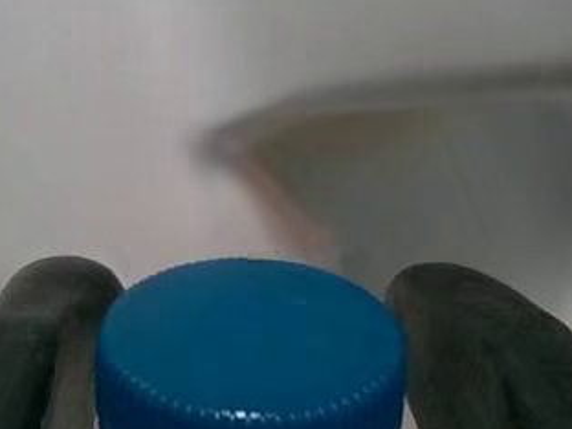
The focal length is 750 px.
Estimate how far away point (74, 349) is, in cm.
7.8
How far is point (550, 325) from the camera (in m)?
0.078
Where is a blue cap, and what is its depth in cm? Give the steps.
Pixel: (252, 373)
Edge pixels: (98, 396), (402, 396)
Size in pixels = 402 - 98 = 304 px
Physical size ~ 2.9 cm
Distance from the camera = focal length * physical size / size in pixels = 750 * 2.9 / 304 = 7.2 cm
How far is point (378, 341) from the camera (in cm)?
7.4
